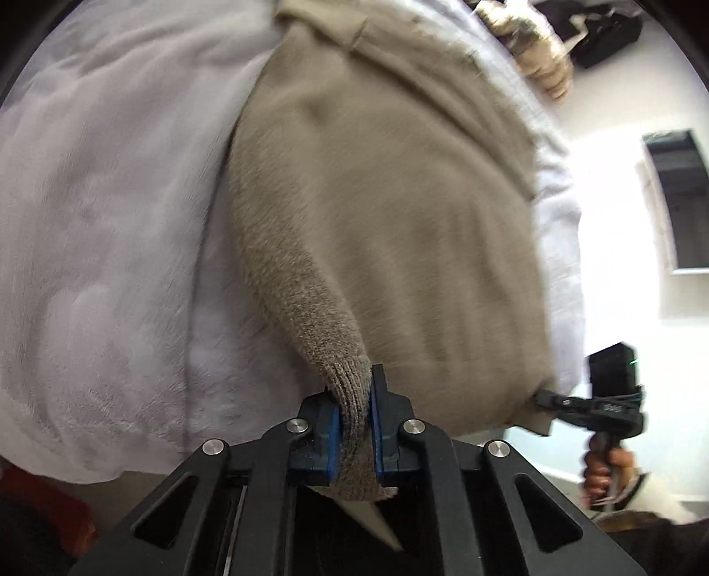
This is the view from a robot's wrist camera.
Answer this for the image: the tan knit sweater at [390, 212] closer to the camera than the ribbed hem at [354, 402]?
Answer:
Nope.
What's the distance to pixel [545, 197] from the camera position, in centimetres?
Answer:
38.5 cm.
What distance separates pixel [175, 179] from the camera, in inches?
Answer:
4.8 in.
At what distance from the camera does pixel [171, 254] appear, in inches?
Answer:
4.9 in.
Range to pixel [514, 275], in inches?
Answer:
10.5 in.
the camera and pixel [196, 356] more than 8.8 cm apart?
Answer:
Yep.
